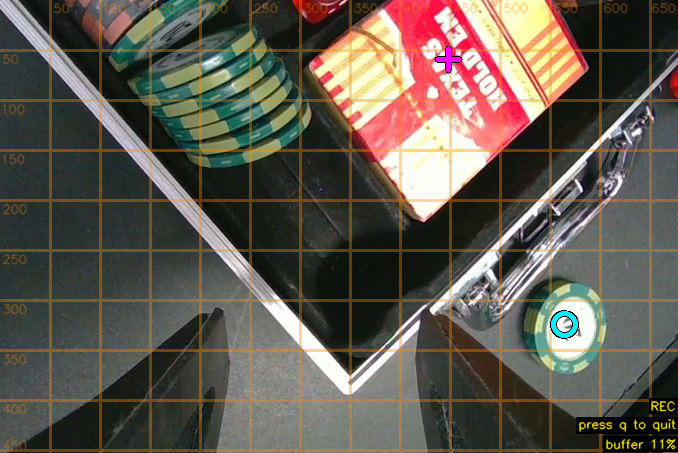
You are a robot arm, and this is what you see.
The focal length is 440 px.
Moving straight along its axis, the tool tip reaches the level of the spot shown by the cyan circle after 7.4 cm.
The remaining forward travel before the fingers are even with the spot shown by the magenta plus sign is 8.1 cm.
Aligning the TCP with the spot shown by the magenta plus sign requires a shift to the right.
